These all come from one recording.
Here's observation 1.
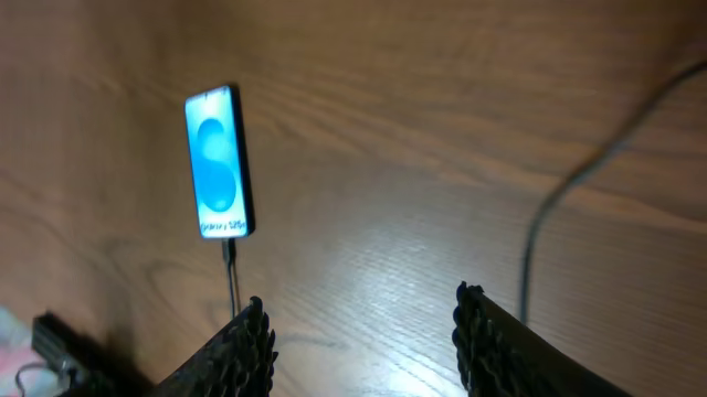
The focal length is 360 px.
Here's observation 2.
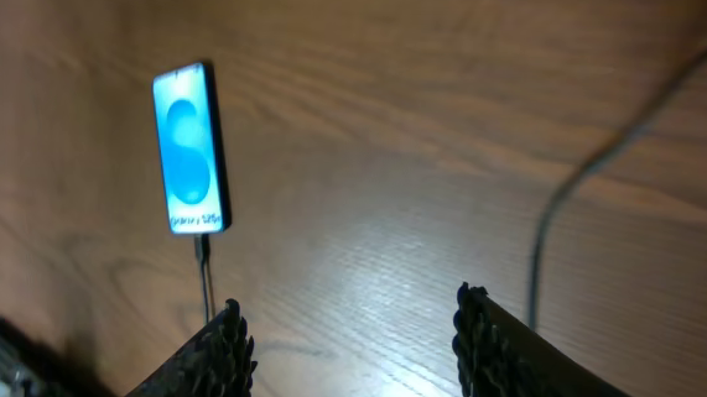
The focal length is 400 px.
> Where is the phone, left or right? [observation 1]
left
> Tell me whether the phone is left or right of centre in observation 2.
left
